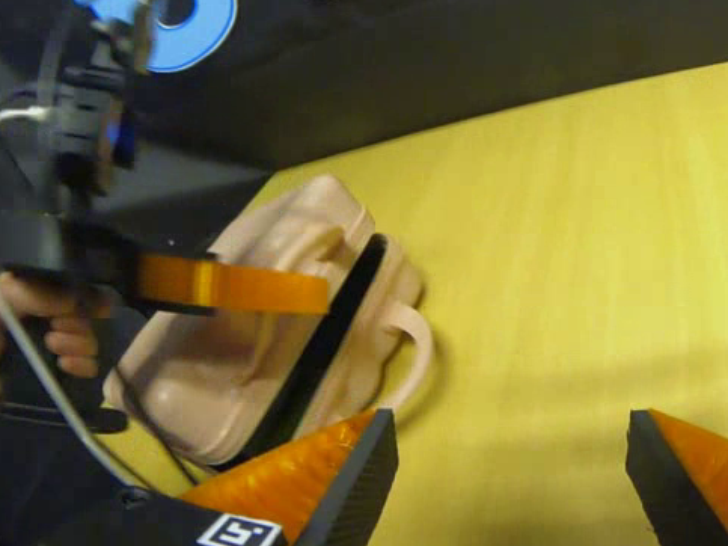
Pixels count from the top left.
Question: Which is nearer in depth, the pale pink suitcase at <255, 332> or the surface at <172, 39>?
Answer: the pale pink suitcase at <255, 332>

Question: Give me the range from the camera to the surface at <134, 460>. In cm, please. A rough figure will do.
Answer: approximately 58 centimetres

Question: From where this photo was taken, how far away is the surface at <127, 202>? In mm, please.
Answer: approximately 986 millimetres

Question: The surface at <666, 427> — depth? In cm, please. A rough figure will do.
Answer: approximately 12 centimetres

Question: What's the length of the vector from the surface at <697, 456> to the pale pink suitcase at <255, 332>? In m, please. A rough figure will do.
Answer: approximately 0.30 metres

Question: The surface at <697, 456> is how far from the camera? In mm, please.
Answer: approximately 97 millimetres

